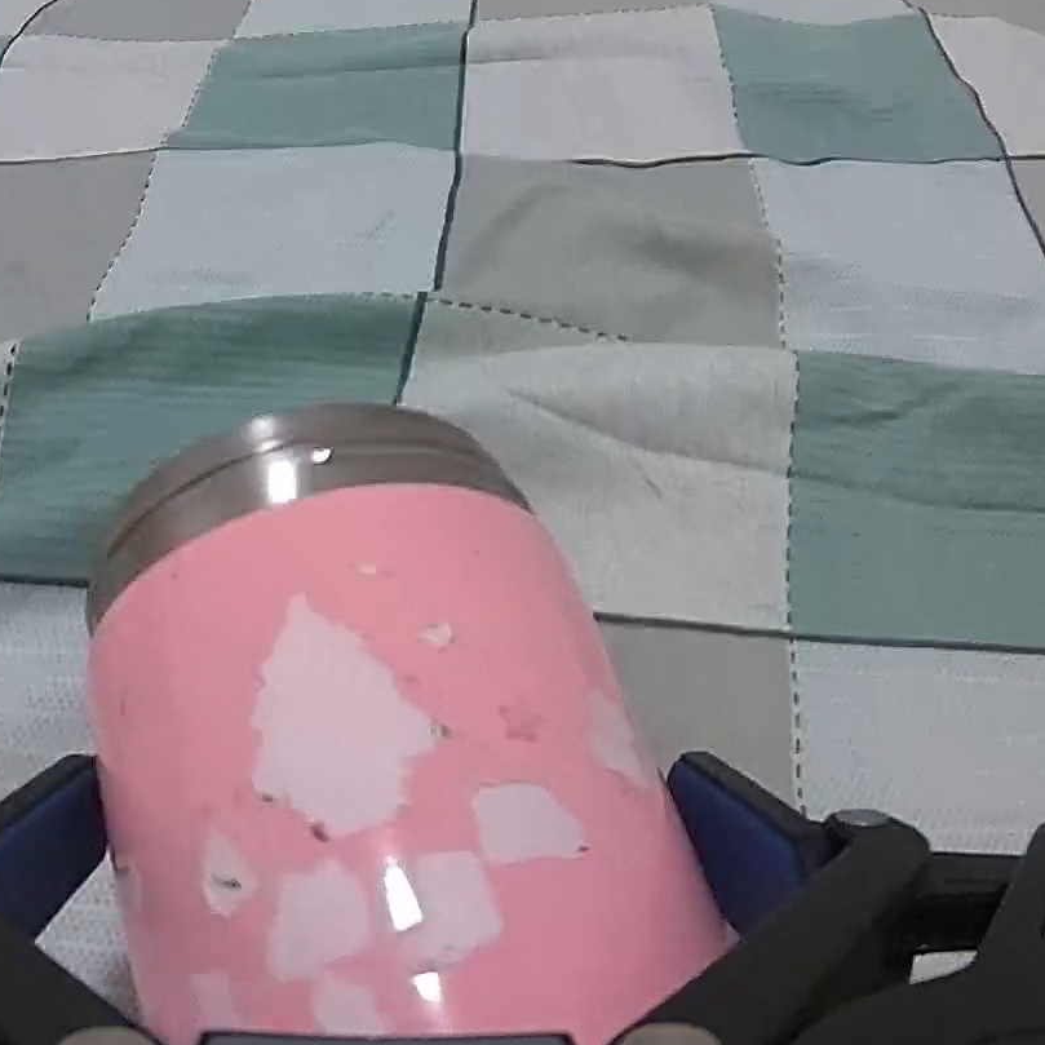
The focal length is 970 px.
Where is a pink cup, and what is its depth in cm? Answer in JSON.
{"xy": [385, 805], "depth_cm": 10.2}
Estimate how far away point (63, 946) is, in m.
0.159
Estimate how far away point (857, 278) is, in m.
0.245
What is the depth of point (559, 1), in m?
0.355
